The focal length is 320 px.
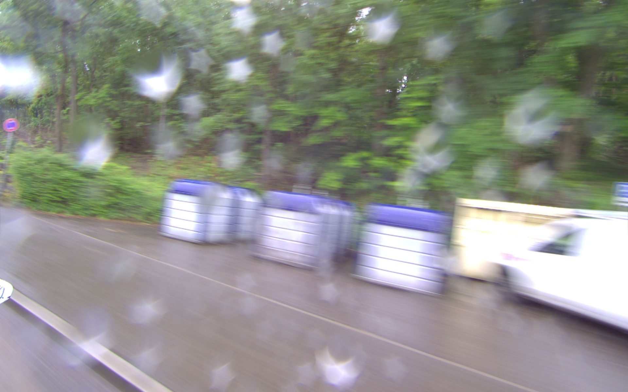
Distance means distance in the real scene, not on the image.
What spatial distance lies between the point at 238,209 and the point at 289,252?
284 centimetres

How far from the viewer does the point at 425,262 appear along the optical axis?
6.38 meters

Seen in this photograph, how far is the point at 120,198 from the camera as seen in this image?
11.4 m

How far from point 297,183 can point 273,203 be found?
33.7 feet

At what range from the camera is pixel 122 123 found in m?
19.6

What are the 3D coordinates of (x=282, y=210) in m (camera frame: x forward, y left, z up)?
(7.64, 0.77, -0.13)

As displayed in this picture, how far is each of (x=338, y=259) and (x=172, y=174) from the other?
1100 cm

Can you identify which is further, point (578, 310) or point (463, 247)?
point (463, 247)

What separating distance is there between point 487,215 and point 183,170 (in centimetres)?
1428

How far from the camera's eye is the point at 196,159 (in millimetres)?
18744

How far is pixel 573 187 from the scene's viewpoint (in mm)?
12459

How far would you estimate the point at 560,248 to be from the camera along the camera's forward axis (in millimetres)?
6204

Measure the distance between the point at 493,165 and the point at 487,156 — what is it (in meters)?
0.42

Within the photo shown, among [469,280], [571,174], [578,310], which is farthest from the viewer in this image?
[571,174]

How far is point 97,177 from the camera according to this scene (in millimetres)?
10955

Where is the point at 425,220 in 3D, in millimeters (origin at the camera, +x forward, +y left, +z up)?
(6528, -2229, -316)

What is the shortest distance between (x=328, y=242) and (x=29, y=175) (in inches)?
406

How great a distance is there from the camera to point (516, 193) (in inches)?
503

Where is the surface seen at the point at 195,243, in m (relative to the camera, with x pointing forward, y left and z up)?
(8.55, 3.19, -0.99)

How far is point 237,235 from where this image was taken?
974 centimetres

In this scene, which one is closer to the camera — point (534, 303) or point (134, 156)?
point (534, 303)

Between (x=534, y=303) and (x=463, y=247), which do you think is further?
(x=463, y=247)

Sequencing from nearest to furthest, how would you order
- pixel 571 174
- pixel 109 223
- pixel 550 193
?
pixel 109 223
pixel 550 193
pixel 571 174
